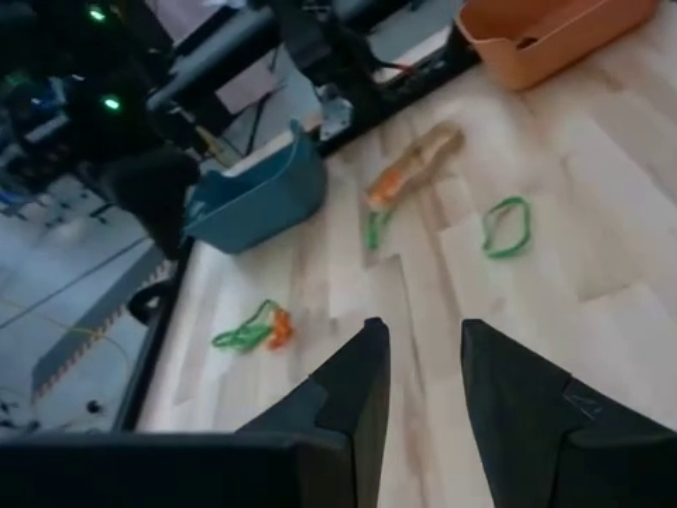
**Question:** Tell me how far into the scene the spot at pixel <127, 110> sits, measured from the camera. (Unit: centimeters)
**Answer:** Its depth is about 36.3 cm.

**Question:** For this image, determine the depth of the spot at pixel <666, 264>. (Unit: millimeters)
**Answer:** 288 mm from the camera.

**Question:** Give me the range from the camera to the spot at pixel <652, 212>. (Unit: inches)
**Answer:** Looks like 12.5 in.

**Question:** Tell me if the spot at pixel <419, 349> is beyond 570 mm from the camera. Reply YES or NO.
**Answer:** NO

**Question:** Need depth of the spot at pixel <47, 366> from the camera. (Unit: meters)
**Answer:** 3.210 m or so.

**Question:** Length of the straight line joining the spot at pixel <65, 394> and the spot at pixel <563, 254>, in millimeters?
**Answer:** Looks like 3098 mm.

